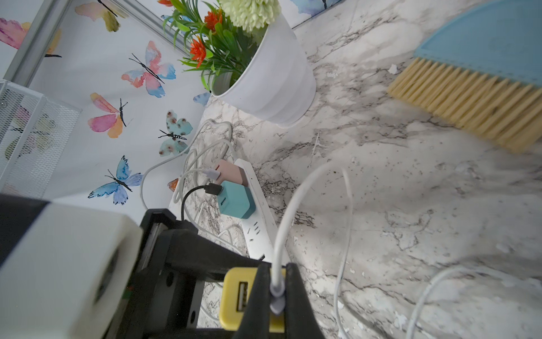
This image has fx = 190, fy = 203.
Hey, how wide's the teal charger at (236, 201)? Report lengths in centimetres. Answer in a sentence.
The physical width of the teal charger at (236, 201) comes out to 5.2 cm.
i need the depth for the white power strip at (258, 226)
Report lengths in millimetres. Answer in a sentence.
The distance between the lens and the white power strip at (258, 226) is 252 mm.
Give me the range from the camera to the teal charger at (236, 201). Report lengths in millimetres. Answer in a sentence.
The teal charger at (236, 201) appears at a camera distance of 248 mm.
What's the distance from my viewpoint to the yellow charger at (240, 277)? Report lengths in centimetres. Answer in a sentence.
The yellow charger at (240, 277) has a depth from the camera of 9.0 cm.
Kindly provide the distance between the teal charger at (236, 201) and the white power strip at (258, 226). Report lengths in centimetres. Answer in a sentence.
As the crow flies, the teal charger at (236, 201) to the white power strip at (258, 226) is 4.3 cm.
